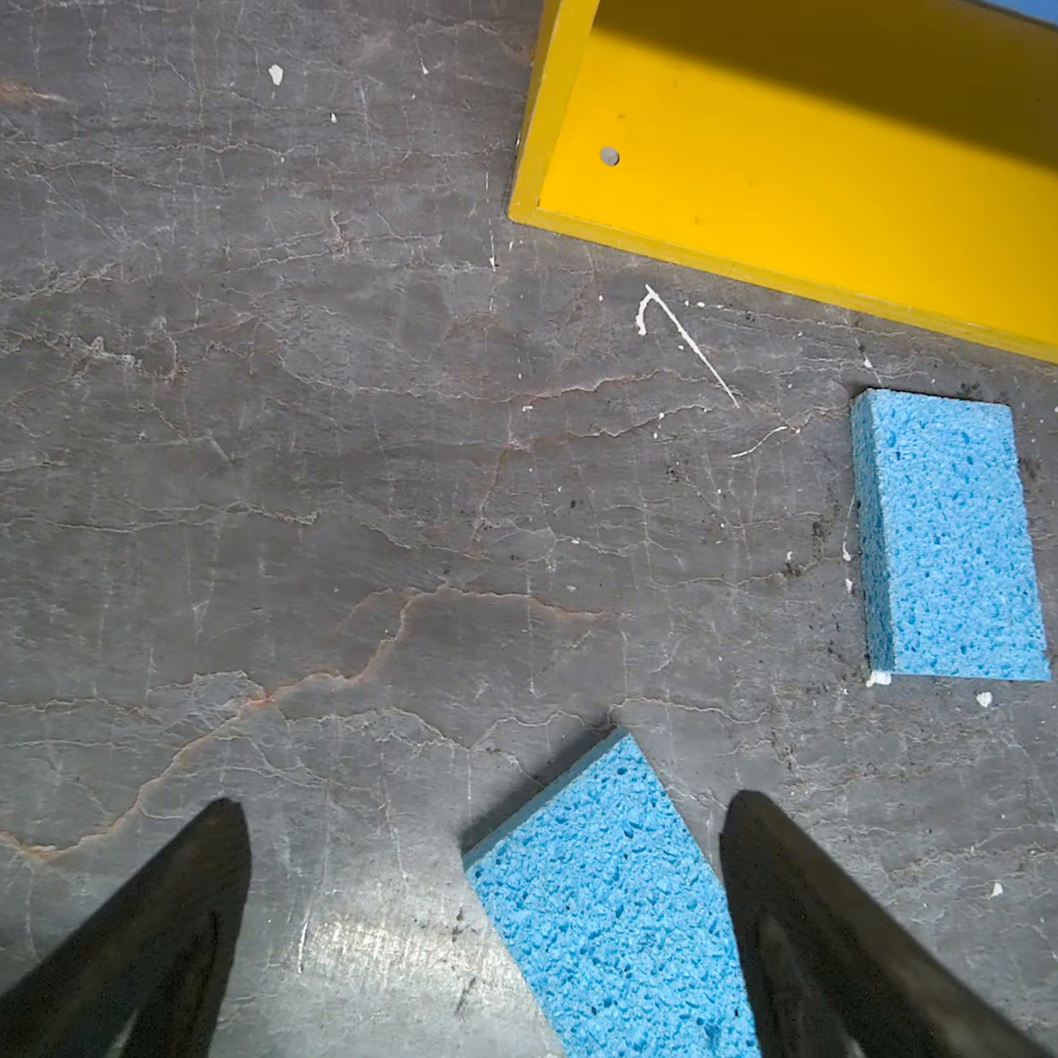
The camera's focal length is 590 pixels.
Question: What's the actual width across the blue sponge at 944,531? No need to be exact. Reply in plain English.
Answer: That'd be about 3 inches.

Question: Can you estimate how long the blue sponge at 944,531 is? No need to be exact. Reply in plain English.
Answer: That's around 5 inches.

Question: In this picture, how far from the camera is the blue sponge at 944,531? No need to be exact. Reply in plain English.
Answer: The blue sponge at 944,531 sits about 11 inches away.

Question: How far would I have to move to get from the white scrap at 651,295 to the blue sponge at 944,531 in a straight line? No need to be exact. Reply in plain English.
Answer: Somewhere around 7 inches.

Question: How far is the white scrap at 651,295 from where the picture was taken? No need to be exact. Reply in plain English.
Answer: 11 inches.

